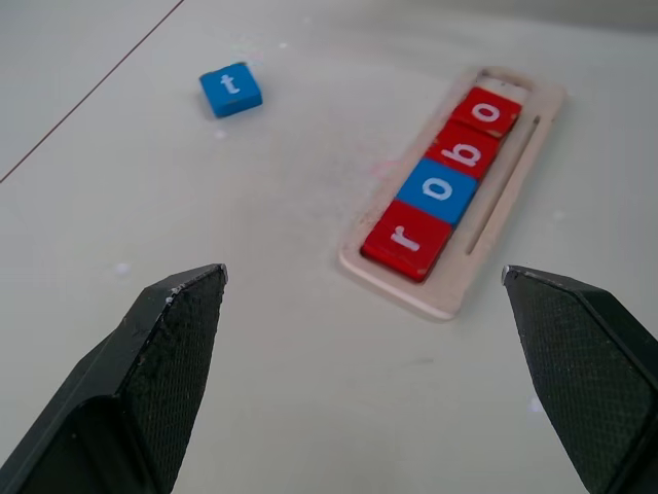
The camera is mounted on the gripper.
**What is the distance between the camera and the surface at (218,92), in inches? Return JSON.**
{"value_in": 9.6}

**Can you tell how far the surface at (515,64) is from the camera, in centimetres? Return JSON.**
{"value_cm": 25.8}

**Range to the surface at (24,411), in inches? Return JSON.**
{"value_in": 6.0}

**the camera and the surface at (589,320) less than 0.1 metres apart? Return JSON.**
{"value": true}

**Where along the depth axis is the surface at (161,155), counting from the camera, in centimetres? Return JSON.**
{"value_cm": 22.3}

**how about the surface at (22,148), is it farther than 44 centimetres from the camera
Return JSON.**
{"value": false}

